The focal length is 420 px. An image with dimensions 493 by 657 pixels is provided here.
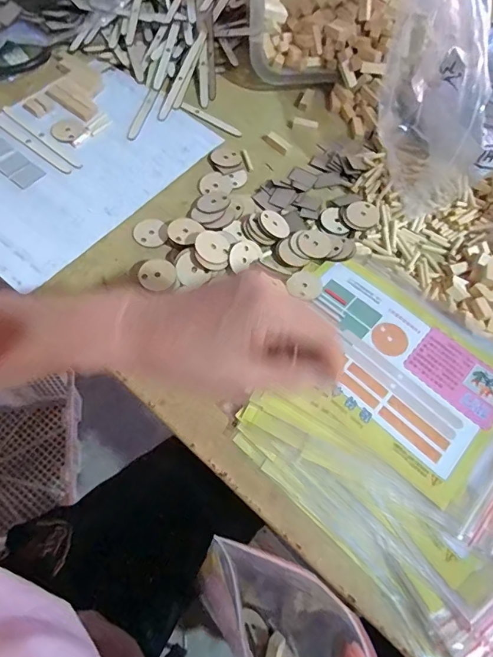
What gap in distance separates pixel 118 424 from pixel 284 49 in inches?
36.11

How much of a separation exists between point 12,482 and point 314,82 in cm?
107.4

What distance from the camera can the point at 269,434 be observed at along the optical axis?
355 millimetres

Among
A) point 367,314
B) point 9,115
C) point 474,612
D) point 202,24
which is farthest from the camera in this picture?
point 202,24

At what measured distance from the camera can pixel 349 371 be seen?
0.38 m

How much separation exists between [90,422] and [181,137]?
822 mm

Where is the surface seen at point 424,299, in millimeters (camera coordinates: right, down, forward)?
(178, -29, 423)

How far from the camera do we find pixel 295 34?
0.51 meters

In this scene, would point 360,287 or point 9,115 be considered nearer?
point 360,287

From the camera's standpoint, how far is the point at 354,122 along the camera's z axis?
52.5cm

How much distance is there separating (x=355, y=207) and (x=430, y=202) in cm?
8.5

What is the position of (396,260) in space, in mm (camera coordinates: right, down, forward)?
(158, -71, 445)

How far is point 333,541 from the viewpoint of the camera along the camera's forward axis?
1.084 ft

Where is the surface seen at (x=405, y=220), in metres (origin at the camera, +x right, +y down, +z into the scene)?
(0.173, -0.117, 0.461)

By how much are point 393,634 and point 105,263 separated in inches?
15.40

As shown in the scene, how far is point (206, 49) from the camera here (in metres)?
0.54

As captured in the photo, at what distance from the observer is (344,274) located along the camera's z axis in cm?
42.8

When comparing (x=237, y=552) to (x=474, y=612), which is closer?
(x=474, y=612)

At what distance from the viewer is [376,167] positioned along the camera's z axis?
19.19 inches

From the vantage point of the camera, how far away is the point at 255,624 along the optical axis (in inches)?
15.74

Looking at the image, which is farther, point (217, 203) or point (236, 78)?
point (236, 78)

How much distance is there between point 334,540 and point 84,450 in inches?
35.42

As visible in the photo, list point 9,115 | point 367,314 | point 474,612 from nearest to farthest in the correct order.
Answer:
point 474,612, point 367,314, point 9,115
